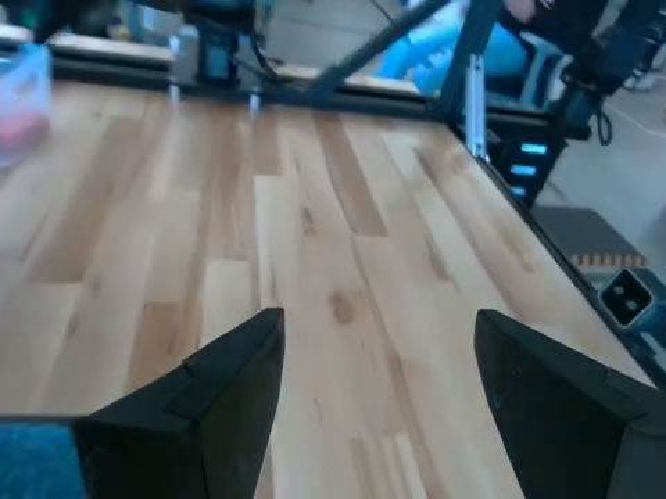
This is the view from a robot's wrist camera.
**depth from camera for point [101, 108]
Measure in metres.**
0.559

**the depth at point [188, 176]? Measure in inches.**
18.8

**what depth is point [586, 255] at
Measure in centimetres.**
238.0

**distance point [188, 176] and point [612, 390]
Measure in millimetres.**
466

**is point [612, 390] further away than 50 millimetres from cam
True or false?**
True

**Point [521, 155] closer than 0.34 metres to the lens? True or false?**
False

